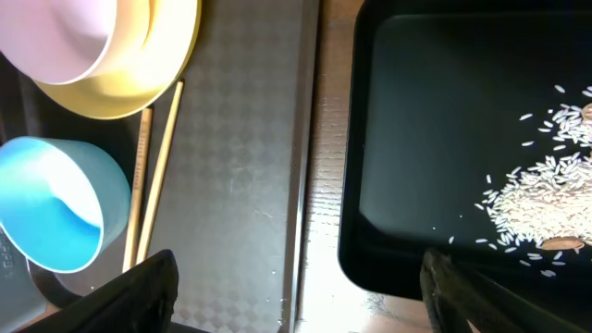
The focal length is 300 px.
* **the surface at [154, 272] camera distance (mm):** 81
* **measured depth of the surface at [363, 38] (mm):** 197
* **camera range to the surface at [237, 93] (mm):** 231
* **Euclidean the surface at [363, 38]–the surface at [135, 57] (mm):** 177
